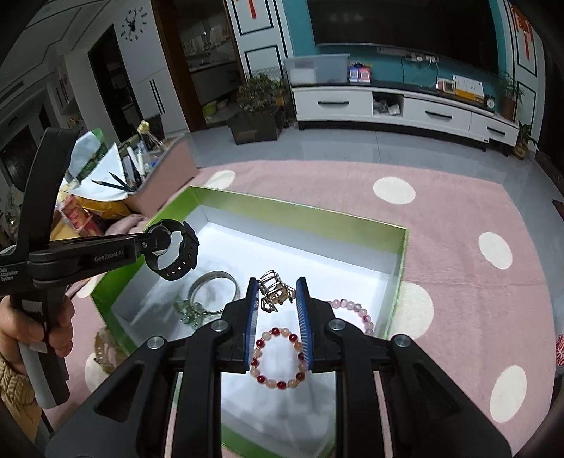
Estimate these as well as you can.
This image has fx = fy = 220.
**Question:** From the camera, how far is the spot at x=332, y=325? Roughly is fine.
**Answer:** 8 centimeters or so.

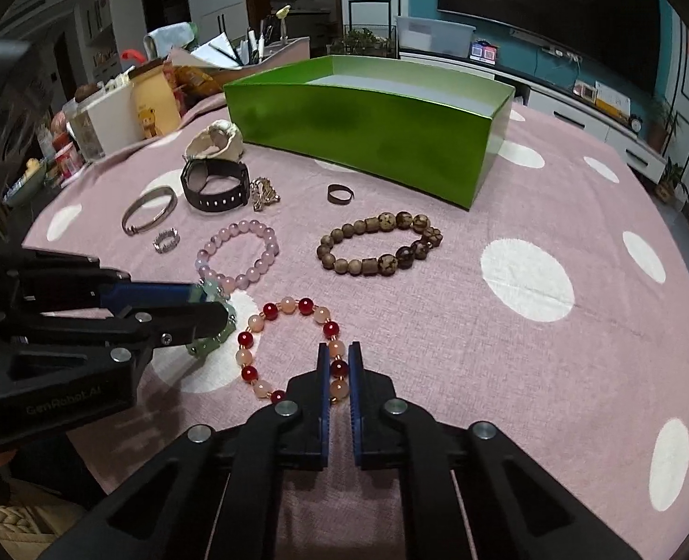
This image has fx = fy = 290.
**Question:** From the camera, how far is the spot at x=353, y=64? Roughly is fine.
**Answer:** 34 centimeters or so.

